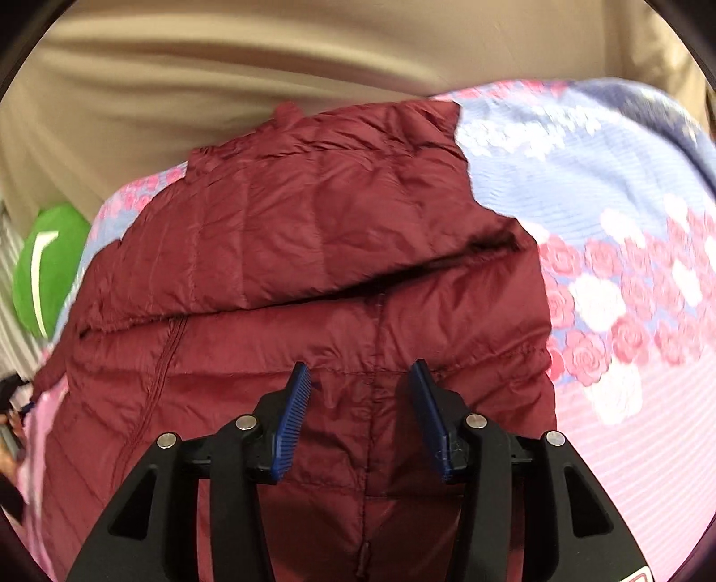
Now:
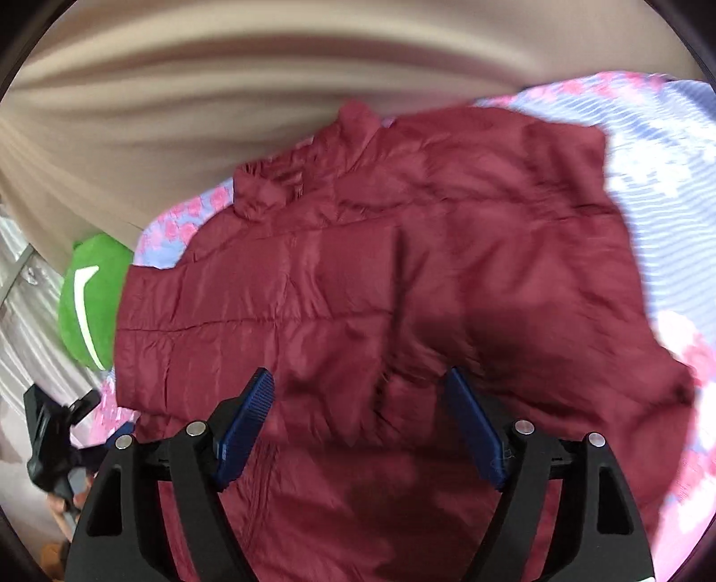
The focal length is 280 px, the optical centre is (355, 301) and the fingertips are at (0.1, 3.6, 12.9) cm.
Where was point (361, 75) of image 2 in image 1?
[296, 83]
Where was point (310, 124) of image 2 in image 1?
[252, 120]
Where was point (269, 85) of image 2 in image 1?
[232, 84]
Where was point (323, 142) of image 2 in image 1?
[261, 131]
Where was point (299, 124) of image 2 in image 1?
[245, 118]
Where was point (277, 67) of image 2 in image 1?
[238, 72]
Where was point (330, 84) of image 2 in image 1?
[272, 88]
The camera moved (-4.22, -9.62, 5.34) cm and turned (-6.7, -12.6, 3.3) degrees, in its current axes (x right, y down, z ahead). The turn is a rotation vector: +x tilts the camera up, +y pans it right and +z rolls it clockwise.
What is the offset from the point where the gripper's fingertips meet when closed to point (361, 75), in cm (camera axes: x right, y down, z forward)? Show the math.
In image 1: (296, 83)
Lens distortion: too large to triangulate
Depth by eye ≈ 18.9 cm
Right of the camera ≈ 0.5 cm
Down from the camera ≈ -20.2 cm
From the fingertips = (right, down, depth) − fingertips = (0.5, -20.2, 18.9) − (0.1, 3.6, 12.9) = (0.4, -23.8, 6.0) cm
Would closing now pinch that exact spot? no
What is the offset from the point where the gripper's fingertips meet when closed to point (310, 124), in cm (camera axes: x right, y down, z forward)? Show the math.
In image 1: (252, 120)
Lens distortion: too large to triangulate
Depth by eye ≈ 25.1 cm
Right of the camera ≈ -4.8 cm
Down from the camera ≈ -18.8 cm
From the fingertips = (right, down, depth) − fingertips = (-4.8, -18.8, 25.1) − (0.1, 3.6, 12.9) = (-4.9, -22.4, 12.2) cm
Would closing now pinch that exact spot? no
